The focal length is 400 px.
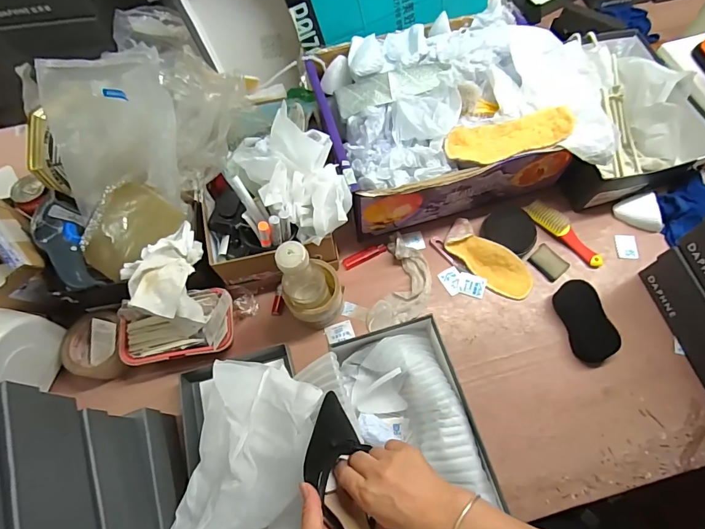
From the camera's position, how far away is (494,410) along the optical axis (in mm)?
598

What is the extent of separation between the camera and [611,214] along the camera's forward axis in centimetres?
71.3

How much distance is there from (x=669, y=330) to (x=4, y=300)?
3.293 ft

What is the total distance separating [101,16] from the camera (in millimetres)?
718

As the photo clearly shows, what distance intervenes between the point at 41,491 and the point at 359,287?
468 millimetres

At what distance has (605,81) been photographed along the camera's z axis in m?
0.78

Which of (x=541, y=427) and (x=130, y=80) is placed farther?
(x=541, y=427)

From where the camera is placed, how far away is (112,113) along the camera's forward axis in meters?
0.56

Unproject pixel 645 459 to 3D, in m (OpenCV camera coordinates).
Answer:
(0.424, 0.283, 0.547)

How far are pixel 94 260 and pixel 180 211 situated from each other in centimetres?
15.1

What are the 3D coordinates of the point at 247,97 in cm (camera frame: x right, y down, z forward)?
(-17.4, -27.6, 69.7)

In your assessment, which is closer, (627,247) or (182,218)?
(182,218)

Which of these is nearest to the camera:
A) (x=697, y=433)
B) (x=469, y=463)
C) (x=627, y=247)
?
(x=469, y=463)

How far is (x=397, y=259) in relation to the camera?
70.2cm

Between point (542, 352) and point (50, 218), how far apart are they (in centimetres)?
75.6

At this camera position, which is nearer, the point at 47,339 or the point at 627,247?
the point at 47,339

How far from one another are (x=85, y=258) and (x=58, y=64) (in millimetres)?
258

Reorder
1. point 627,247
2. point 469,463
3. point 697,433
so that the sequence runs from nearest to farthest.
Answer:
point 469,463
point 697,433
point 627,247

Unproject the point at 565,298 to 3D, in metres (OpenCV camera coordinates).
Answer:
(0.351, 0.058, 0.643)

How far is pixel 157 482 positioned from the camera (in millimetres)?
501

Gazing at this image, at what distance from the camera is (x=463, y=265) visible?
0.69 meters

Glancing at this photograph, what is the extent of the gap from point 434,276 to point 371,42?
408 mm

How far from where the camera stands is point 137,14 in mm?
744
